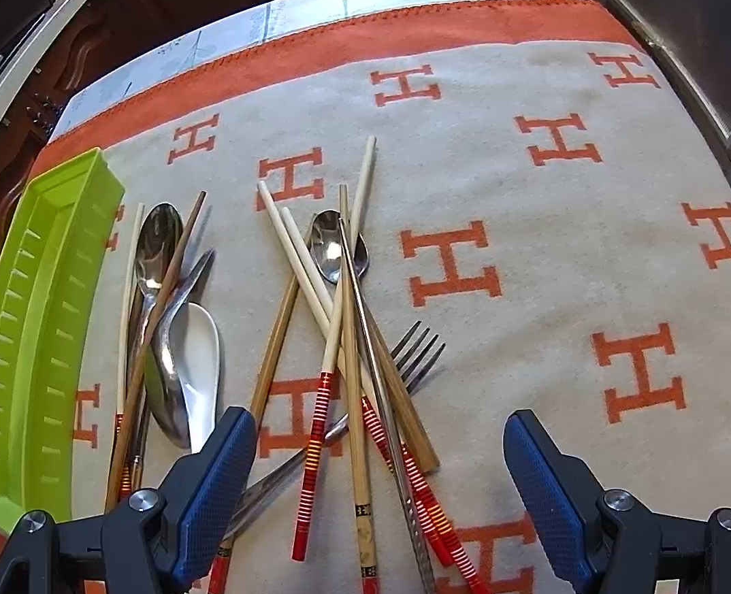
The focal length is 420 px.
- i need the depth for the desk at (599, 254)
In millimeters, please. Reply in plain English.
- The distance from the camera to the desk at (599, 254) comes out to 197 millimeters.
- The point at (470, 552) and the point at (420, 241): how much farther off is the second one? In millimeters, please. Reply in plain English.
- From the viewpoint, the point at (420, 241) is farther than the point at (470, 552) by approximately 64 millimeters.
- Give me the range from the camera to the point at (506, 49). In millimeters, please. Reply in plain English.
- The depth at the point at (506, 49) is 270 millimeters.
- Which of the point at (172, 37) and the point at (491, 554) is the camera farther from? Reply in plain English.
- Of the point at (172, 37) and the point at (491, 554), the one sitting further away is the point at (172, 37).
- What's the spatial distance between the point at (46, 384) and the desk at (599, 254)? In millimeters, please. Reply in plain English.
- The Euclidean distance from the point at (46, 384) to the desk at (599, 254) measures 349 millimeters.
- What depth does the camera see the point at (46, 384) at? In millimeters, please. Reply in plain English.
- Seen from the camera, the point at (46, 384) lies at a depth of 216 millimeters.
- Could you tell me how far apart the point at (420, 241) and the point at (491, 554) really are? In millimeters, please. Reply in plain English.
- As the crow flies, the point at (420, 241) to the point at (491, 554) is 163 millimeters.
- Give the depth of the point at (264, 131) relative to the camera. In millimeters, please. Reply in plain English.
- Relative to the camera, the point at (264, 131) sits at a depth of 288 millimeters.
